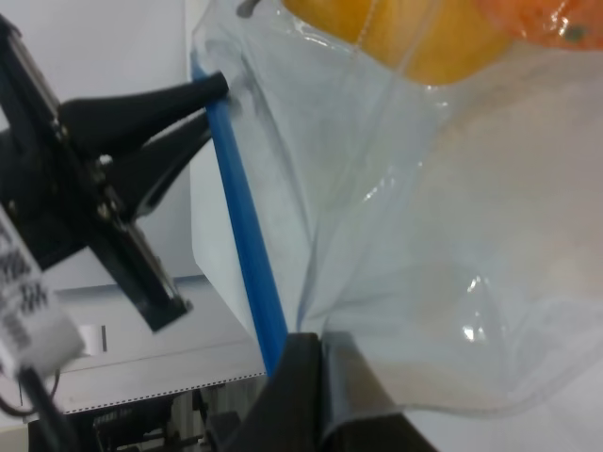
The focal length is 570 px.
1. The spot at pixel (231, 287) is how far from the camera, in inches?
roughly 24.7 in
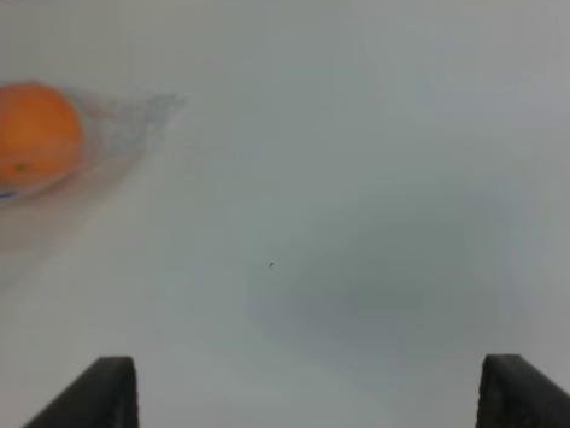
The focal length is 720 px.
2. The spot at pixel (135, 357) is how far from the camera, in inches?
roughly 16.6 in
